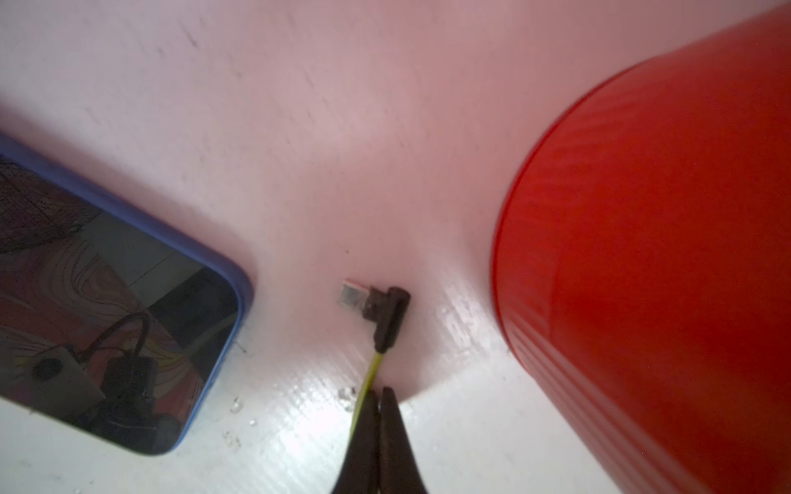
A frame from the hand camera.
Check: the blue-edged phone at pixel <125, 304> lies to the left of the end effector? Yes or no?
yes
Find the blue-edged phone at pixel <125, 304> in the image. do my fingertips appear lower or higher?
lower
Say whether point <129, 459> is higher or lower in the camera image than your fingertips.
lower
